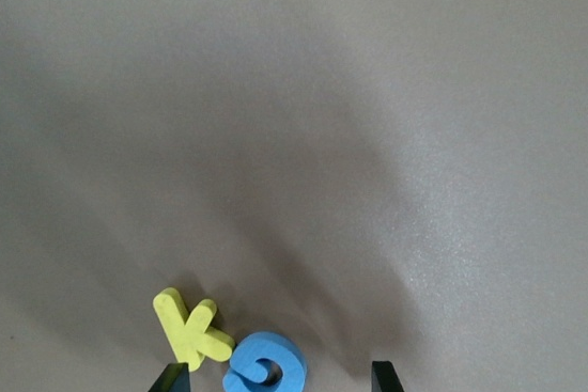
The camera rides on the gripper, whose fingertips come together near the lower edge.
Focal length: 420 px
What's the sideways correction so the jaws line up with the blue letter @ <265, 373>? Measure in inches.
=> left 0.2
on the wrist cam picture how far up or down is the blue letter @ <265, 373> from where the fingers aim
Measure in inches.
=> up 0.3
